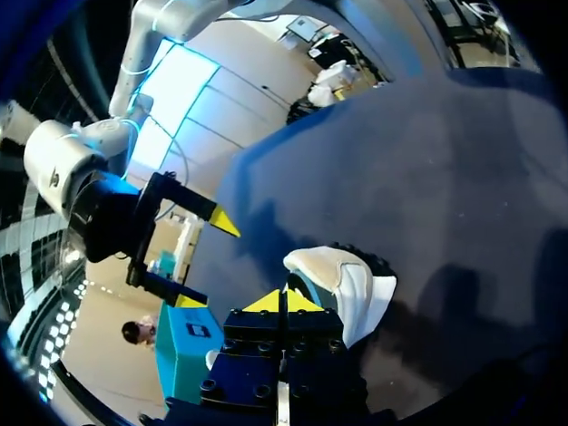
Input: If I'm looking through this camera, how far away is the shoe at pixel column 354, row 281? (Unit: inches) Leave out the unit.
Output: 6
Input: If I'm looking through this camera, how far away is the spot at pixel column 244, row 145? (Unit: inches) Leave out the unit.
Output: 84
Input: If I'm looking through this camera, how far away is the spot at pixel column 202, row 299? (Unit: inches) Leave out the unit.
Output: 7
Input: If I'm looking through this camera, how far away is the spot at pixel column 278, row 62? (Unit: inches) Leave out the unit.
Output: 80
Input: If I'm looking through this camera, how far away is the spot at pixel column 386, row 237? (Unit: inches) Leave out the unit.
Output: 8
Input: If I'm looking through this camera, how far away is the spot at pixel column 210, row 156? (Unit: inches) Leave out the unit.
Output: 77
Input: Which has the lower depth value, the spot at pixel column 378, row 94 or the spot at pixel column 286, row 55?
Output: spot at pixel column 378, row 94
